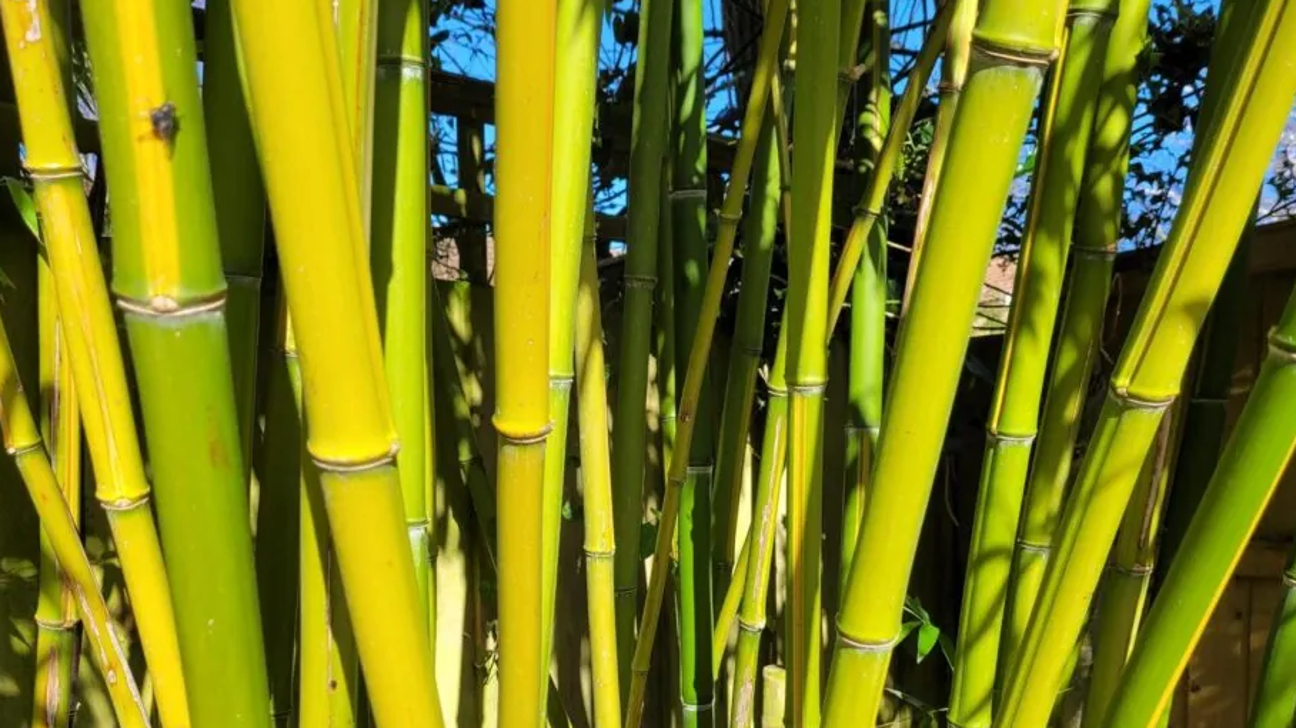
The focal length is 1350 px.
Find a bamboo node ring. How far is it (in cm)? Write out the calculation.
Position in the image: (1012, 53)
Edge pixels: (971, 46), (1054, 59)
Apparent span = sqrt((1054 - 971)^2 + (59 - 46)^2) = 84 px
Physical span ≈ 4.8 cm
Depth = focal length * physical span / apparent span = 1350 * 4.8 / 84 = 77.1 cm
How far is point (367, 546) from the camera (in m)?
0.747
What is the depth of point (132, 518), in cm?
93.8
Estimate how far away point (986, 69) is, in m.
0.773
